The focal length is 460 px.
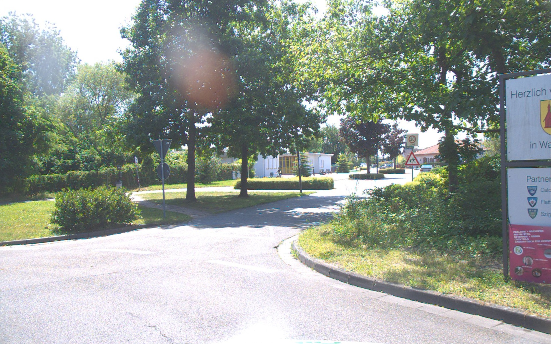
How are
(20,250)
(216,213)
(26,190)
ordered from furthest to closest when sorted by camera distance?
(26,190) → (216,213) → (20,250)

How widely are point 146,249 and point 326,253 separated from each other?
155 inches

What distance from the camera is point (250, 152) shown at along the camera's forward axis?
2823 cm

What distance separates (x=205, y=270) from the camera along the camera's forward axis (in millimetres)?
7450

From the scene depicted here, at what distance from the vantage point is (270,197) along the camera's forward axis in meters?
25.1

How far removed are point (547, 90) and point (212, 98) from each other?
601 inches

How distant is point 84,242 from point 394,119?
29.9ft

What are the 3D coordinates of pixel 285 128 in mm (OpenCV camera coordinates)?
(297, -2056, 24420)

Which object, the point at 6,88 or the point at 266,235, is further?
the point at 6,88

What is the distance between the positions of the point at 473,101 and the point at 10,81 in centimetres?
2248

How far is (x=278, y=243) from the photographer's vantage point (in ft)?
34.6

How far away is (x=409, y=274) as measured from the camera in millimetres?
6517

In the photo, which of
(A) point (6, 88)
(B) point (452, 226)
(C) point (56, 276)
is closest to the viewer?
(C) point (56, 276)

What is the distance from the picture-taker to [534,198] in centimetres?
588

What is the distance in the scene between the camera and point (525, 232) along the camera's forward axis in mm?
5931

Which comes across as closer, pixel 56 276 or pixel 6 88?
pixel 56 276

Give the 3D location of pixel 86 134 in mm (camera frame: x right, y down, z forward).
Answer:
(-15825, -2671, 37887)

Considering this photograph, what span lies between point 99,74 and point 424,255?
133 ft

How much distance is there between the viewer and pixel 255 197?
990 inches

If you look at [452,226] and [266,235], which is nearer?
[452,226]

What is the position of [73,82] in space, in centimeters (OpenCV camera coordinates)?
(-2114, -845, 4738)

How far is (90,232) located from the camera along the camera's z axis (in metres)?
12.6

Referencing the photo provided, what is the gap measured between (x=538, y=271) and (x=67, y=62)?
152 feet
